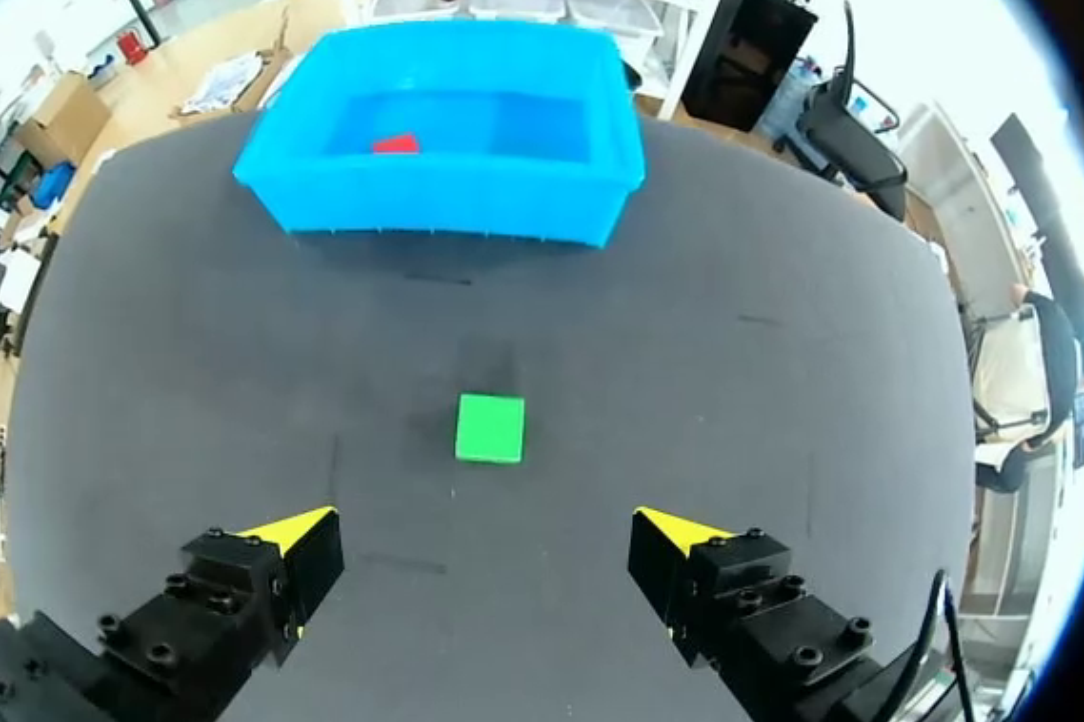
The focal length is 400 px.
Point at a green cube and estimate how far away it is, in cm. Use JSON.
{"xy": [490, 420], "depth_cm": 17.8}
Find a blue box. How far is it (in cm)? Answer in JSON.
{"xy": [519, 115], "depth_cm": 26.2}
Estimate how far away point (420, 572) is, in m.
0.186
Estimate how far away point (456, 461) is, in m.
0.201
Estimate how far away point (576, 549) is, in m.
0.190
